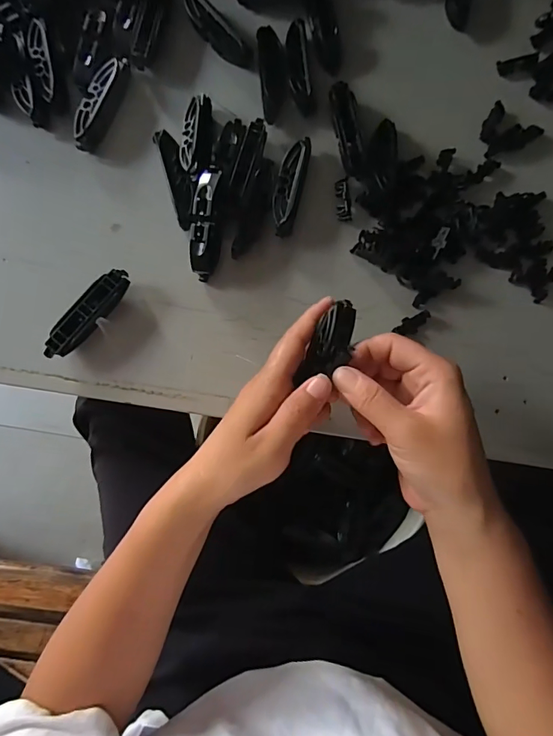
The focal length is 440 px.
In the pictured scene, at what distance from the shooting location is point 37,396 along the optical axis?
2.975ft

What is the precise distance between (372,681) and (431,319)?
0.899 ft

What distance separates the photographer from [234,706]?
0.320m

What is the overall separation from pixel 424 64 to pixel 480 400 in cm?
28.5

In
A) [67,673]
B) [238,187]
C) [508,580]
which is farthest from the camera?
[238,187]

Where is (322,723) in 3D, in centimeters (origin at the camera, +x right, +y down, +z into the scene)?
(3.1, 23.9, 29.3)

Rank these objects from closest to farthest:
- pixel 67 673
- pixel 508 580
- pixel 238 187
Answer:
pixel 508 580, pixel 67 673, pixel 238 187

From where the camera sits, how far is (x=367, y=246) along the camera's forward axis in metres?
0.342

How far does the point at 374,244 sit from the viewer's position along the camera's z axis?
0.341 m

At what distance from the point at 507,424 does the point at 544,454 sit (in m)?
0.033

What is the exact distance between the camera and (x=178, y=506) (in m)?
0.265

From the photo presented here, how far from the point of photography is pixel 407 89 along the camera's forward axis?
365 mm

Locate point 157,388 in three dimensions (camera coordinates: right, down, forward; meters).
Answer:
(-0.091, 0.015, 0.333)

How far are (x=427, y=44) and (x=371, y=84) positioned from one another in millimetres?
62

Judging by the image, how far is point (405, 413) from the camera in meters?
0.243

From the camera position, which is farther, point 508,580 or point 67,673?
point 67,673

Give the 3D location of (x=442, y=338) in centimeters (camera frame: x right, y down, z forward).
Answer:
(12.8, -2.3, 33.8)

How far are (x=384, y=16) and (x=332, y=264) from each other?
0.225 metres

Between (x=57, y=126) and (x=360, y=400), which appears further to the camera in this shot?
(x=57, y=126)

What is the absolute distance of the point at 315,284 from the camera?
341 mm

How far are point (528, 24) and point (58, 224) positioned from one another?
426 millimetres

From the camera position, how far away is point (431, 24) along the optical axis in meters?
0.372

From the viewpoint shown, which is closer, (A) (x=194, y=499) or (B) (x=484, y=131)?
(A) (x=194, y=499)
